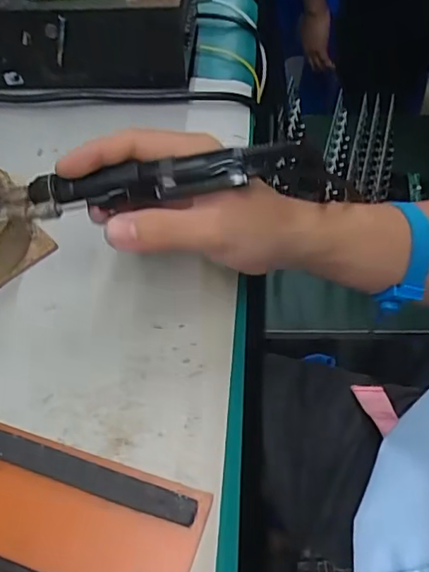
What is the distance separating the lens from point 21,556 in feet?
0.917

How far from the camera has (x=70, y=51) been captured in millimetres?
445

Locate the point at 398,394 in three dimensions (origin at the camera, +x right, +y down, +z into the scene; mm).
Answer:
(192, 114, 565)

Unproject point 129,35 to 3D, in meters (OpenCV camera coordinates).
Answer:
(-0.066, -0.192, 0.431)

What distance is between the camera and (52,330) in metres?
0.357

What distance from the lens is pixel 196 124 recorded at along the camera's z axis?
1.535 ft

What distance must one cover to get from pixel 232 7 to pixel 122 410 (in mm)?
399

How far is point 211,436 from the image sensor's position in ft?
1.031

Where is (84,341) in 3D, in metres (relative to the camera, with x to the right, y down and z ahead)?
(-0.085, 0.036, 0.352)

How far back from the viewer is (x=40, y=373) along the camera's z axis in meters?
0.340

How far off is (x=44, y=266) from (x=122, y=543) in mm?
193

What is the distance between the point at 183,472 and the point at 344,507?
244 millimetres

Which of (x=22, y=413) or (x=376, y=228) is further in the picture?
(x=376, y=228)

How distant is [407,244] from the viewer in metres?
0.367

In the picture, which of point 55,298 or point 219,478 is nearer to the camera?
point 219,478

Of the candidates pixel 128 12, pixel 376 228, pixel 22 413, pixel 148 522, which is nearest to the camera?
pixel 148 522

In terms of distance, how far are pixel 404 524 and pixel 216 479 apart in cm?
14.8

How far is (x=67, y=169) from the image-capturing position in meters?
0.305

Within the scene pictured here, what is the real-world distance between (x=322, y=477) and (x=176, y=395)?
24.5 cm

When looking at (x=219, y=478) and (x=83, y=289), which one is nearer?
(x=219, y=478)

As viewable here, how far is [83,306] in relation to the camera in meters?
0.363

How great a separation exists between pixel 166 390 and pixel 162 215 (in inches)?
4.26

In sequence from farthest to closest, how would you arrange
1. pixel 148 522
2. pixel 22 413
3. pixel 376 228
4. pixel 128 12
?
pixel 128 12, pixel 376 228, pixel 22 413, pixel 148 522
